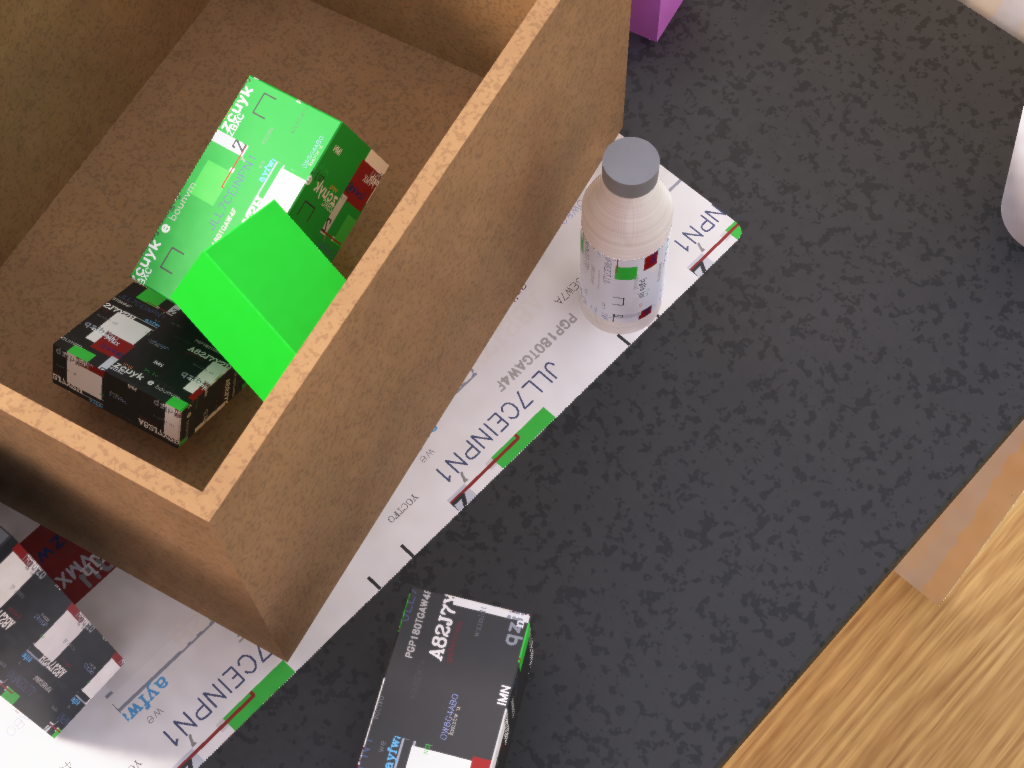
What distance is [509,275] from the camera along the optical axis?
0.926 m

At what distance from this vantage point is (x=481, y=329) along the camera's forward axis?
3.029 feet

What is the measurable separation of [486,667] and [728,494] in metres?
0.197

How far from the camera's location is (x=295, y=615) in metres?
0.842

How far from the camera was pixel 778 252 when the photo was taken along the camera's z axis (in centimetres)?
97.3

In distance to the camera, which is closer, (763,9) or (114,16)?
(114,16)

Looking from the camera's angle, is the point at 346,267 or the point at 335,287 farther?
the point at 346,267

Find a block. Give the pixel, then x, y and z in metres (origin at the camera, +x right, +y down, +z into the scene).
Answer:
(259, 294), at (-0.125, -0.044, 0.780)

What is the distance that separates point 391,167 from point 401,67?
3.06 inches

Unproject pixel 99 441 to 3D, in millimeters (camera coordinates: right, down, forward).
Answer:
(-179, 25, 686)

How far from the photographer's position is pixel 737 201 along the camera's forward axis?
3.246 ft

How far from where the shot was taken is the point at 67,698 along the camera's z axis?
0.835 meters

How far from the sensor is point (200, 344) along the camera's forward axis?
35.82 inches

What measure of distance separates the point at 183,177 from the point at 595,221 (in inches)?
11.64

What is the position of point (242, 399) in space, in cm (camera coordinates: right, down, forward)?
(-15.9, 0.9, 93.4)

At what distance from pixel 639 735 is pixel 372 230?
350 millimetres

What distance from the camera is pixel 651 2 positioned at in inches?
39.81
